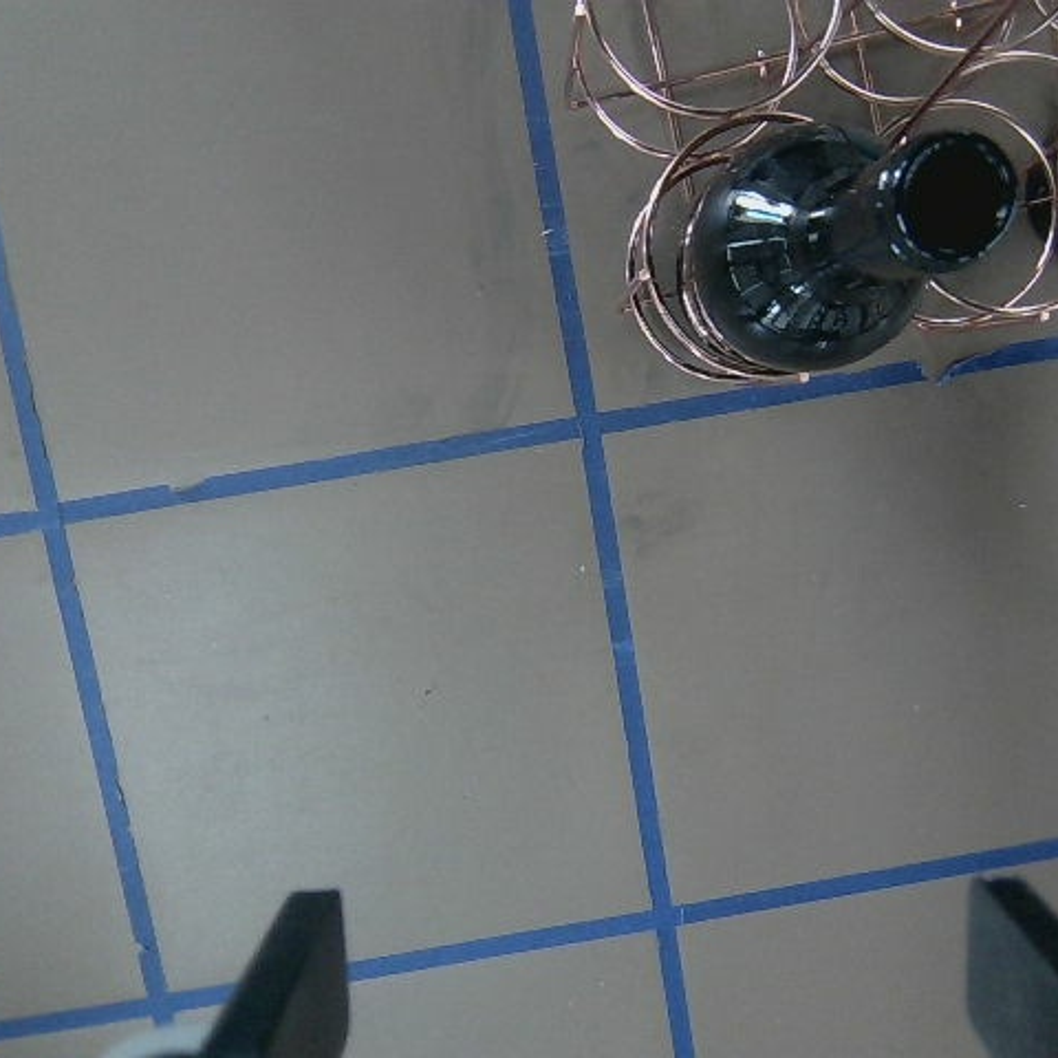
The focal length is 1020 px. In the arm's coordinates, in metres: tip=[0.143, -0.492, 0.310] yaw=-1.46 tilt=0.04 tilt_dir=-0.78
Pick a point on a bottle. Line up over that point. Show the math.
Bottle: pixel (821, 232)
Spot straight below the gripper: (583, 608)
Gap right in the image ≈ 0.056 m
Gap up in the image ≈ 0.128 m
Image right, in the arm's axes = (cos(yaw), sin(yaw)) = (cos(-1.46), sin(-1.46)) = (0.111, -0.994)
Image up, in the arm's axes = (-sin(yaw), cos(yaw)) = (0.994, 0.111)
Move = gap right × image right + gap up × image up = 0.056 × (0.111, -0.994) + 0.128 × (0.994, 0.111) = (0.133, -0.041) m
Goal = tip + move = (0.143, -0.492) + (0.133, -0.041) = (0.276, -0.533) m
Distance to move = √(0.133² + (-0.041)²) = 0.139 m
Lined up to begin with (within 0.02 m)? 0.139 ≥ 0.02, so no
